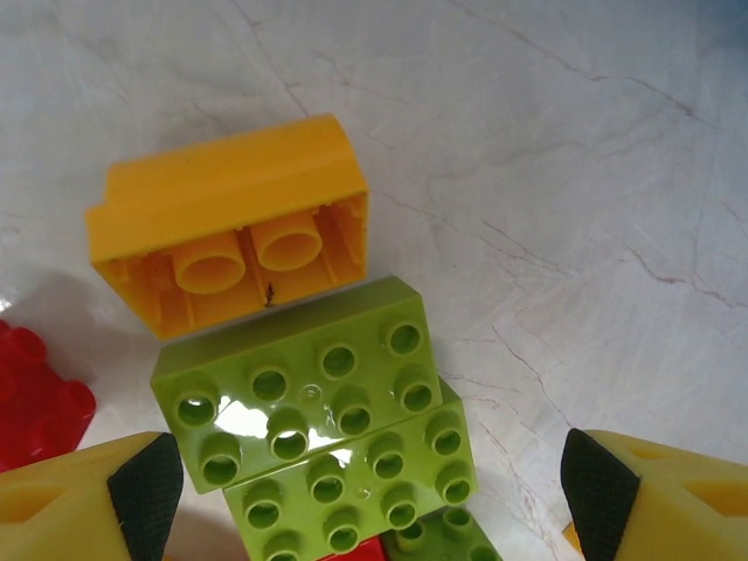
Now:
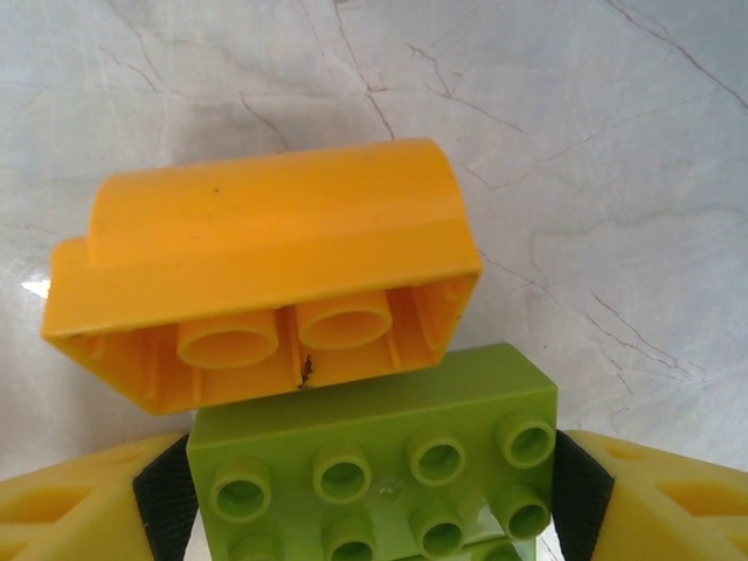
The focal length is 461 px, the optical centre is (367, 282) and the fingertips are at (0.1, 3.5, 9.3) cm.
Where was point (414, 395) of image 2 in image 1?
[341, 309]
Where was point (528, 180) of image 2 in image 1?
[417, 139]
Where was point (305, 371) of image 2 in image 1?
[268, 293]
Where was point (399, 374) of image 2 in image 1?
[338, 288]
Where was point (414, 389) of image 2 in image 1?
[347, 304]
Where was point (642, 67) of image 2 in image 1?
[486, 46]
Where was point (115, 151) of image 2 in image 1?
[104, 153]
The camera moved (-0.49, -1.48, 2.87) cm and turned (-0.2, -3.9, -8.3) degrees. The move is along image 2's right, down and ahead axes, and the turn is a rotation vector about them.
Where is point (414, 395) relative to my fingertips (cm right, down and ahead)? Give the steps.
Match in image 1: (341, 309)
Lens distortion: small
Corrected for the turn = (341, 309) rotated by (0.2, 3.9, 8.3) degrees = (369, 306)
Parallax in y = 306 − 395 = -89 px
Pixels from centre = 306 − 282 = 24 px
Depth = (focal length × move down − pixels from centre × move ahead) / parallax = (461 × (-1.48) − 24 × 2.87) / (-89) = (-682.28 − 68.88) / (-89) = -751.16 / (-89) = 8.4 cm
Right of the camera = (x − centre x) × depth / focal length = (414 − 367) × 8.4 / 461 = 0.9 cm
Down from the camera = (y − centre y) × depth / focal length = (395 − 282) × 8.4 / 461 = 2.1 cm
From the fingertips = (right, down, depth) − fingertips = (0.9, 2.1, 8.4) − (0.1, 3.5, 9.3) = (0.8, -1.4, -0.9) cm
Is that point where the fingertips would close? maybe
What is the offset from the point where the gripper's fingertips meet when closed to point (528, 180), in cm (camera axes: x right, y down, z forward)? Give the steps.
Match in image 1: (417, 139)
Lens distortion: small
Corrected for the turn = (417, 139) rotated by (0.2, 3.9, 8.3) degrees = (470, 147)
Parallax in x = 470 − 528 = -58 px
Pixels from centre = 470 − 367 = 103 px
Depth = (focal length × move right − pixels from centre × move ahead) / parallax = (461 × (-0.49) − 103 × 2.87) / (-58) = (-225.89 − 295.61) / (-58) = -521.5 / (-58) = 9.0 cm
Right of the camera = (x − centre x) × depth / focal length = (528 − 367) × 9.0 / 461 = 3.1 cm
Down from the camera = (y − centre y) × depth / focal length = (180 − 282) × 9.0 / 461 = -2.0 cm
From the fingertips = (right, down, depth) − fingertips = (3.1, -2.0, 9.0) − (0.1, 3.5, 9.3) = (3.0, -5.5, -0.3) cm
Is that point where the fingertips would close? no
